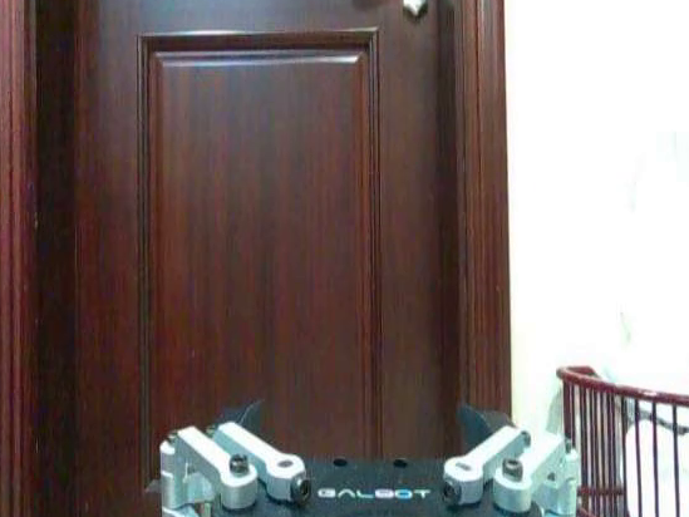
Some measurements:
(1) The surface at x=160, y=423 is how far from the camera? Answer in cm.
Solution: 73.2cm
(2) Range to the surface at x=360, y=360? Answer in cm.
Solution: 74.4cm
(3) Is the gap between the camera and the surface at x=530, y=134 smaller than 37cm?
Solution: no
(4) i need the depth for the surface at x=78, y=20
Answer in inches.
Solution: 29.7in
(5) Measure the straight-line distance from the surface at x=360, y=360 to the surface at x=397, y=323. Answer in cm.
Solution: 8.5cm
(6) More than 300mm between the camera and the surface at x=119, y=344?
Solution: yes
